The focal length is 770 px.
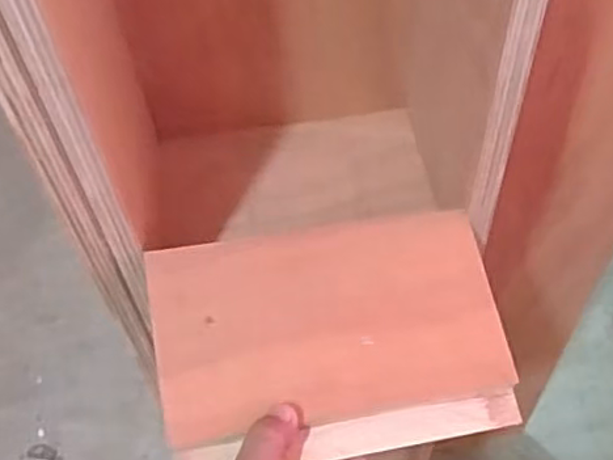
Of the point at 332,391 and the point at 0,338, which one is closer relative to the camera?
the point at 332,391

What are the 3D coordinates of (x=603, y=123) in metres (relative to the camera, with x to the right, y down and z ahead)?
(0.282, -0.101, 0.716)

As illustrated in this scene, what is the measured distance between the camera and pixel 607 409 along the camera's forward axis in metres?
1.411

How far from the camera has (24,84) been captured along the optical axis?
0.377m

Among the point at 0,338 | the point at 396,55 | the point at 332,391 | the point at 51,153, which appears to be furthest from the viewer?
the point at 0,338

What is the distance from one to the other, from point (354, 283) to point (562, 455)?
3.411 feet

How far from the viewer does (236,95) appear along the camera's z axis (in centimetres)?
61.5

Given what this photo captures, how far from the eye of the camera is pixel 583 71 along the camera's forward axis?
652mm

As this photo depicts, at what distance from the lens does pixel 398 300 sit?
1.601 ft

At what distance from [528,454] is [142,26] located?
3.650ft

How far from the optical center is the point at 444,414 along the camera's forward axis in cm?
47.5

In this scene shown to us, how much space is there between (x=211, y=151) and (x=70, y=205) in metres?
0.223

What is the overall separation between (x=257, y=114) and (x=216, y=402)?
10.48 inches

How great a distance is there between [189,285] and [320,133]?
210mm

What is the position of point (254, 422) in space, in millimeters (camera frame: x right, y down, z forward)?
(-30, 113, 448)

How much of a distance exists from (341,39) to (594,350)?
1115 millimetres

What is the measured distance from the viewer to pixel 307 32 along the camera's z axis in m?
0.582

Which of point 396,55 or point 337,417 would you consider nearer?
point 337,417

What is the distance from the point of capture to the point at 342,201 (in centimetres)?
61.7

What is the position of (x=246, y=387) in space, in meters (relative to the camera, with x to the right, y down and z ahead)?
(-0.036, 0.095, 0.465)

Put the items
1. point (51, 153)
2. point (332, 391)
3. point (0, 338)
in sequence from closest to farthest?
1. point (51, 153)
2. point (332, 391)
3. point (0, 338)

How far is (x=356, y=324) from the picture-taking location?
1.584ft

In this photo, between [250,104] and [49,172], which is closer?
[49,172]
